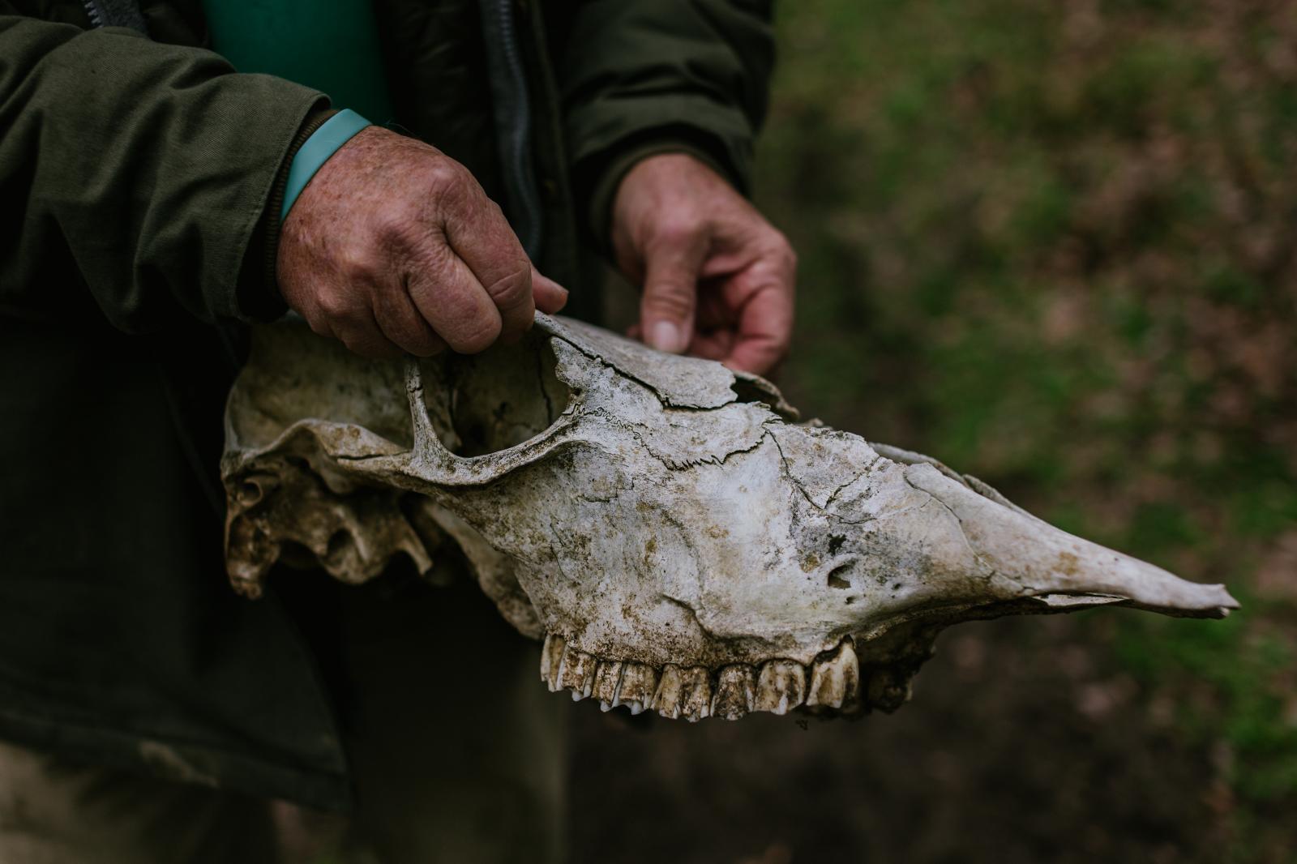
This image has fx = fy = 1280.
the teal cuff depth from viewpoint ... 44.0 cm
depth at the bleached bone skull near (642, 518) ... 45.9 cm
pixel (700, 160) vs pixel (6, 502) depth delta ... 12.2 cm
pixel (929, 559) camera range ... 42.7 cm
